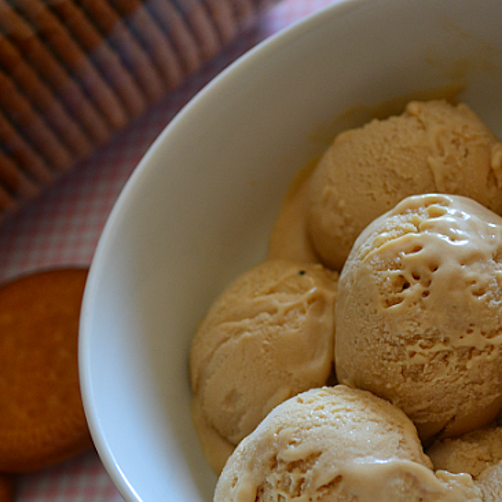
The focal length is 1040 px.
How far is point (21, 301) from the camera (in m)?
0.305
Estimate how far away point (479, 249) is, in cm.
22.6
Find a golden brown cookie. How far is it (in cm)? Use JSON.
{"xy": [11, 376], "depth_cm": 29.2}
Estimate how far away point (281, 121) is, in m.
0.275
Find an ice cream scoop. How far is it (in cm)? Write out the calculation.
Position in the image: (438, 315)
Opposite edges: (413, 197), (462, 433)
Size in pixels = √((462 − 413)² + (433 − 197)²) = 241 px
Actual size ≈ 5.3 cm
Distance from the camera = focal length × actual size ÷ size in pixels = 1040 × 5.3 ÷ 241 = 22.9 cm
